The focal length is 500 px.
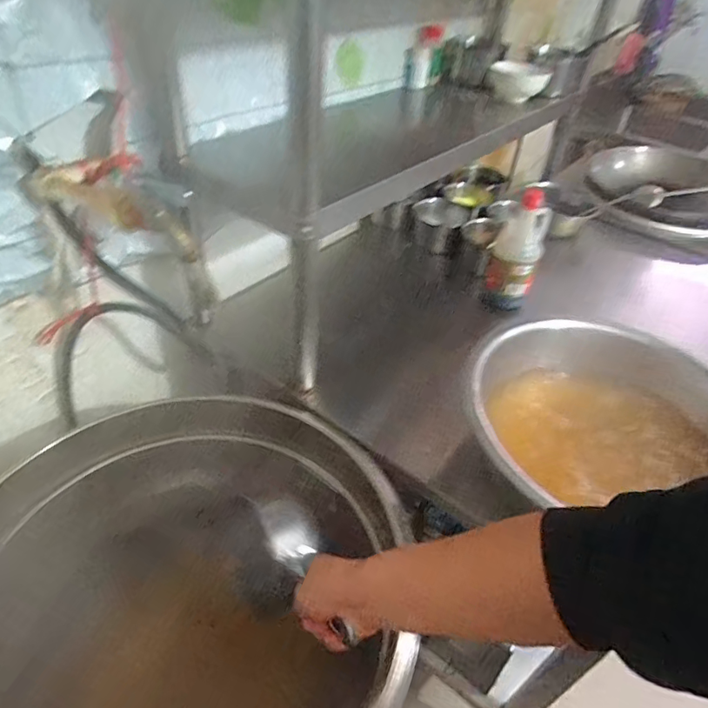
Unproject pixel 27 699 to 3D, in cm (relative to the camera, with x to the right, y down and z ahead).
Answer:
(-43.5, 46.1, 66.6)

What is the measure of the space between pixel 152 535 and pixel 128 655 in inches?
6.71

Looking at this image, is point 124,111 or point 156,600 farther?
point 156,600

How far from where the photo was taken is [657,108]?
6.730 feet

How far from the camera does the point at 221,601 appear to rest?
82.3 cm

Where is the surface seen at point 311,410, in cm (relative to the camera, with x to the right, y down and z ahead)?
(-6.2, 8.4, 74.0)

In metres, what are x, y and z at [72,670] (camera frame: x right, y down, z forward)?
(-0.401, 0.451, 0.713)

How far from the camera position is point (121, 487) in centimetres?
82.2

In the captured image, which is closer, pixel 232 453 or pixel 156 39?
pixel 156 39

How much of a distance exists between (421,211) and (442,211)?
0.05 metres

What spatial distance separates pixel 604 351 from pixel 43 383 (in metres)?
0.84

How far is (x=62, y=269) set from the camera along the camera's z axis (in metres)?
0.70

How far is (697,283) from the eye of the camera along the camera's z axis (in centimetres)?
115.9

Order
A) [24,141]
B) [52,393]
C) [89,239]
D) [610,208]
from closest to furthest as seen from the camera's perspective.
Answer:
[24,141] < [89,239] < [52,393] < [610,208]

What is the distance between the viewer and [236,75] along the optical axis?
74.4cm

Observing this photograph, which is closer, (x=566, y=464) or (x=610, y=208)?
(x=566, y=464)

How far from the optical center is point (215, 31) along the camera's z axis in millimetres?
692

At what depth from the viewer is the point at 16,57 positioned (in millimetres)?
507

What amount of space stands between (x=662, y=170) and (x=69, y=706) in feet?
6.05

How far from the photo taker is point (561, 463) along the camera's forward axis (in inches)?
25.09

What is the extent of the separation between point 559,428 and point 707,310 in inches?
31.11

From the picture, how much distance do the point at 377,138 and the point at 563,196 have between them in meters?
0.48

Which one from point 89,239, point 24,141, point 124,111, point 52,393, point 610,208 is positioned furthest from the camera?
point 610,208
